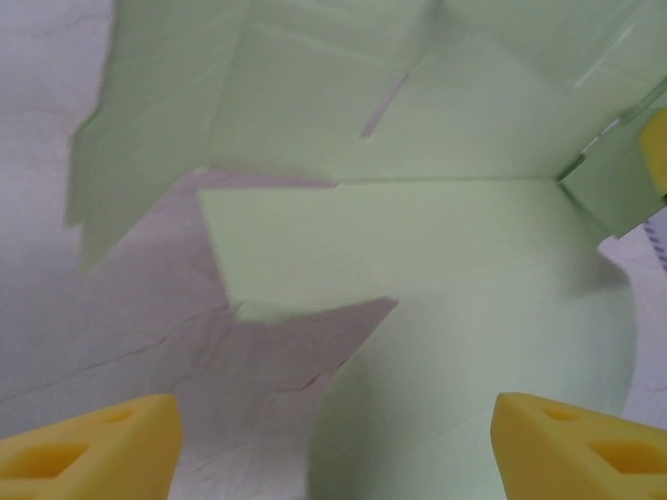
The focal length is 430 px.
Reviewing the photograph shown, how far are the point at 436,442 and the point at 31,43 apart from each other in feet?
0.82

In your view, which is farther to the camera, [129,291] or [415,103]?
[129,291]

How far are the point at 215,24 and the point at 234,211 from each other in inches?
1.66

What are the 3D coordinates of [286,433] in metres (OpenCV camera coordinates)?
(-0.021, 0.083, 0.194)

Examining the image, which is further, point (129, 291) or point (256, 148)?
point (129, 291)

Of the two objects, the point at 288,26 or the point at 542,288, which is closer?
the point at 288,26

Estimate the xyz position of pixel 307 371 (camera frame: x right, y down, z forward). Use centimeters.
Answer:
(-1.3, 6.0, 21.1)

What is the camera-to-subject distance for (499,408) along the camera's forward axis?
0.09m

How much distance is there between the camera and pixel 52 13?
0.22m

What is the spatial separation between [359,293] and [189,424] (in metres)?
0.11

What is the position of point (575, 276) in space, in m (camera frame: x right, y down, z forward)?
(0.105, 0.011, 0.187)

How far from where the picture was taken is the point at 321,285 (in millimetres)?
109

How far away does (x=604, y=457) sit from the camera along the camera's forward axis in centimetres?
7.0

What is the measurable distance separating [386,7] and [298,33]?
19 mm

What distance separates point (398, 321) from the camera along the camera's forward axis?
12.3cm

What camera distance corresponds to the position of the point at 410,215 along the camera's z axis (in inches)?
5.57

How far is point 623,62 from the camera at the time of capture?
15.0 centimetres

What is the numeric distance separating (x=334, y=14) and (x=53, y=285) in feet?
0.51

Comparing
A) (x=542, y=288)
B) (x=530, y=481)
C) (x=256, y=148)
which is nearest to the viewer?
(x=530, y=481)

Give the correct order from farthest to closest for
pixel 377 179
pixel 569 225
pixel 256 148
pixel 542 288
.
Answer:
pixel 569 225
pixel 542 288
pixel 377 179
pixel 256 148

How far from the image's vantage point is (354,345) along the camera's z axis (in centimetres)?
23.1

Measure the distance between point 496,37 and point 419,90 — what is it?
2.3 centimetres

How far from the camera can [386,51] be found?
97mm
